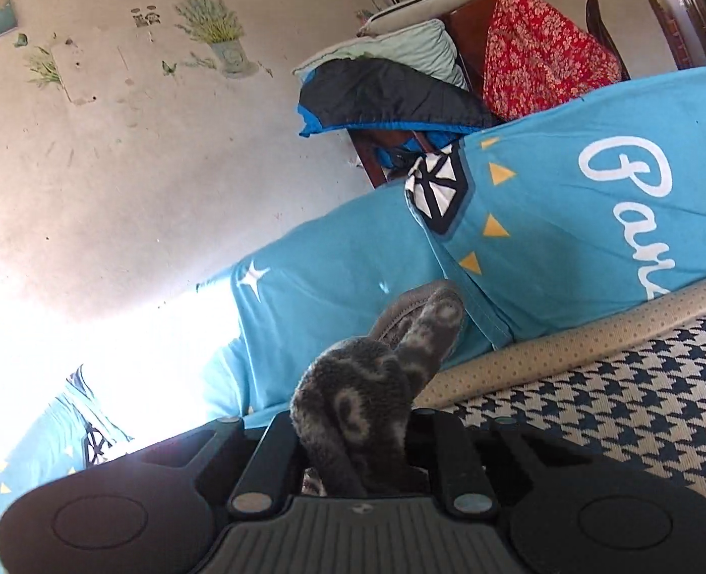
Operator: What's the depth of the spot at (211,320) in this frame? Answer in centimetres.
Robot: 41.3 centimetres
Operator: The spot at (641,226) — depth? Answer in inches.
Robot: 9.2 inches
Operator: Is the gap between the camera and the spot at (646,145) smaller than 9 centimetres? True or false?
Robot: false
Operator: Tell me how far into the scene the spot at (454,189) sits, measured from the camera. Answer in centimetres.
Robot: 28.9 centimetres
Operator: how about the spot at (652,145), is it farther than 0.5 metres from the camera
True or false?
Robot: false
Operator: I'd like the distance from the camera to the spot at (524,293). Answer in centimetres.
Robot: 28.1 centimetres
